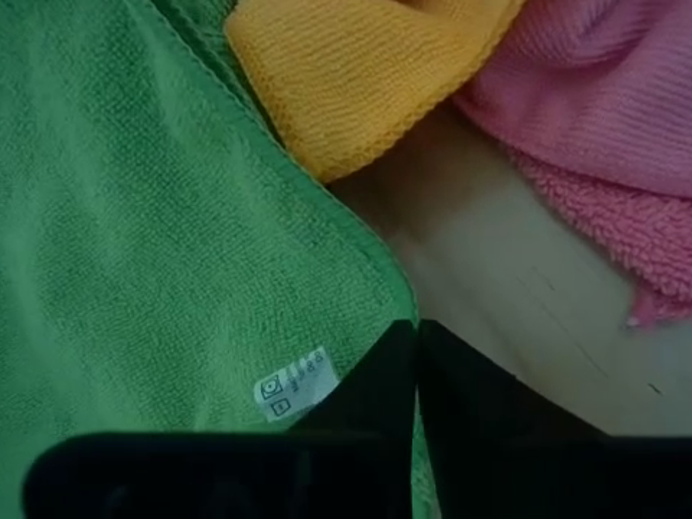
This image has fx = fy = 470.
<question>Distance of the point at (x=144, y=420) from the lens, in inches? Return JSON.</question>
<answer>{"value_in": 6.2}</answer>
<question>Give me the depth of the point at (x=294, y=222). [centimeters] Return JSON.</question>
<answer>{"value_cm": 12.2}</answer>
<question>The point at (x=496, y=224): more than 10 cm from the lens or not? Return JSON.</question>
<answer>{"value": true}</answer>
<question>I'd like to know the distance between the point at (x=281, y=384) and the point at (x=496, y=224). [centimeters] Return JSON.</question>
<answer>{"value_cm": 7.6}</answer>
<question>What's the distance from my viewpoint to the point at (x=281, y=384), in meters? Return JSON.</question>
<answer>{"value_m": 0.122}</answer>
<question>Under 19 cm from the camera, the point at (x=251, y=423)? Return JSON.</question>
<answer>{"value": true}</answer>
